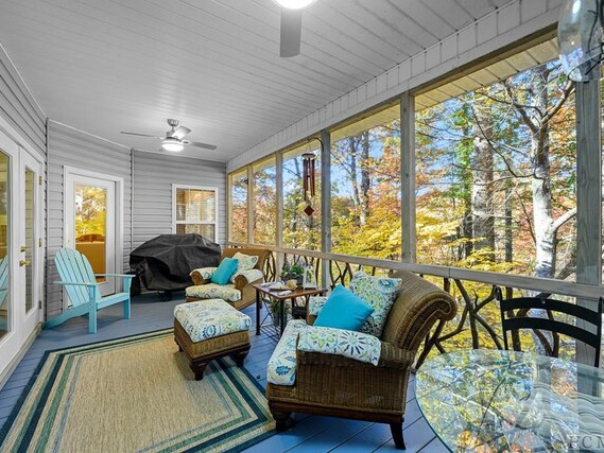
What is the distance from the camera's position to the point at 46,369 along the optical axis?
254cm

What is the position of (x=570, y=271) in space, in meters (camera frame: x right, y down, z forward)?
(1.93, 0.32, 2.13)

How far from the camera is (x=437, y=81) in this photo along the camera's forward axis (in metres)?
2.53

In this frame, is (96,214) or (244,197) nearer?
(96,214)

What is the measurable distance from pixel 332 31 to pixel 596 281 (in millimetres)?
2390

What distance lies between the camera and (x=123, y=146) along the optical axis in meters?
5.32

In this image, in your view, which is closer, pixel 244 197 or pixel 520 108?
pixel 520 108

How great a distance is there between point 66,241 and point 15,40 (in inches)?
112

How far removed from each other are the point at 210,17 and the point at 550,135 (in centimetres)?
268

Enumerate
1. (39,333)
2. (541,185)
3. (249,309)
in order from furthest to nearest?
1. (249,309)
2. (39,333)
3. (541,185)

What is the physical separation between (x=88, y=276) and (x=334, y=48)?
424cm

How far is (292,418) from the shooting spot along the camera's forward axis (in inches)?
75.2

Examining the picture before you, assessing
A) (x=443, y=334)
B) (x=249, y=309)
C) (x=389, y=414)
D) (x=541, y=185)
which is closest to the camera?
(x=389, y=414)

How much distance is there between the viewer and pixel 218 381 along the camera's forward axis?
7.83 feet

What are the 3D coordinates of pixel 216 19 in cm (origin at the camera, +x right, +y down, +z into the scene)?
(-62, -149, 208)

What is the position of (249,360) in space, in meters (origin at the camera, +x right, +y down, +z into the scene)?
(-0.50, 1.28, 2.77)

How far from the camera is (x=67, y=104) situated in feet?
11.5

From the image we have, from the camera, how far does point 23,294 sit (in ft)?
9.85

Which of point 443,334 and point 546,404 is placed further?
point 443,334

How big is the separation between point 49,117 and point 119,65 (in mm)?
2168

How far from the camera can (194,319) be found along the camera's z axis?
2.53 m

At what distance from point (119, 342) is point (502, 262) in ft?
13.0

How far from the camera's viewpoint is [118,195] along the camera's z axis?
5248 millimetres
